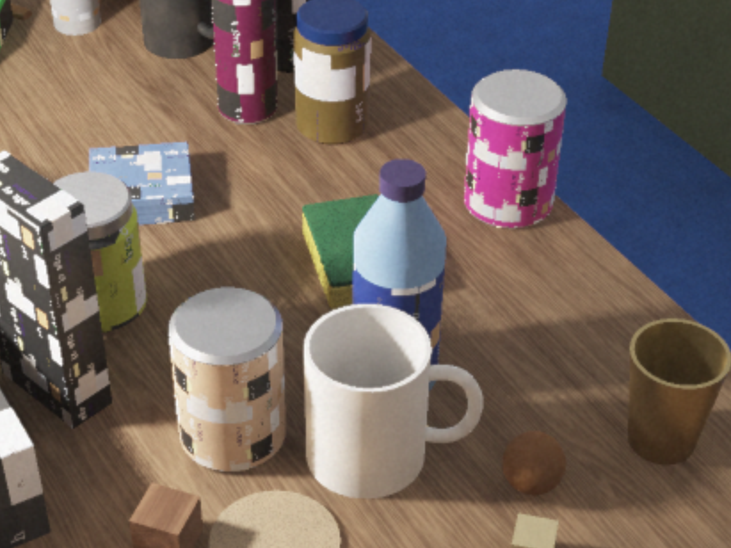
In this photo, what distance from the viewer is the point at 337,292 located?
1.133 meters

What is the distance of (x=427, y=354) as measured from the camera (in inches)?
37.90

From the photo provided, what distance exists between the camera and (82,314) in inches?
39.25

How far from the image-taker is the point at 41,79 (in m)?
1.378

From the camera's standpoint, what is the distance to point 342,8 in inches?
49.49

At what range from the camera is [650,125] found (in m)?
2.842

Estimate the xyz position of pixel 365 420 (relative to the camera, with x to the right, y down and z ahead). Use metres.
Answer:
(0.000, 0.094, 0.954)

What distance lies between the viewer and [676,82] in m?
2.763

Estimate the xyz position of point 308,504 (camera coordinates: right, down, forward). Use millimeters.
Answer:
(-38, 154, 994)

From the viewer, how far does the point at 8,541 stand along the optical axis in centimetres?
96.0

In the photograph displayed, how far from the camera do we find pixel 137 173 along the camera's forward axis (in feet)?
4.029
